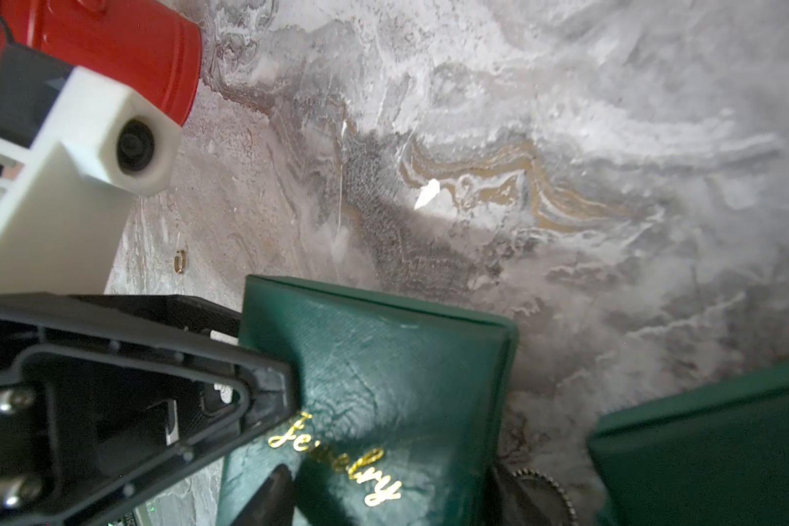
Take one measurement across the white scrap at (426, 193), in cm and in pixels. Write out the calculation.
Real size ≈ 1.3 cm
Edge pixels: (414, 206), (439, 181)
Apparent size = sqrt((439 - 414)^2 + (206 - 181)^2) = 35 px
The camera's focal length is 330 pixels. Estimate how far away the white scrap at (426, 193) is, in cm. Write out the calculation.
Distance = focal length * real size / apparent size = 330 * 1.3 / 35 = 12.3 cm
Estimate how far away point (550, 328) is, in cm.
9.7
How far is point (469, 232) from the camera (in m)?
0.12
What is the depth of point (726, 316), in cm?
7.4
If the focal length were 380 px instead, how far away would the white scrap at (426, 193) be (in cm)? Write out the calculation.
Distance = focal length * real size / apparent size = 380 * 1.3 / 35 = 14.1 cm
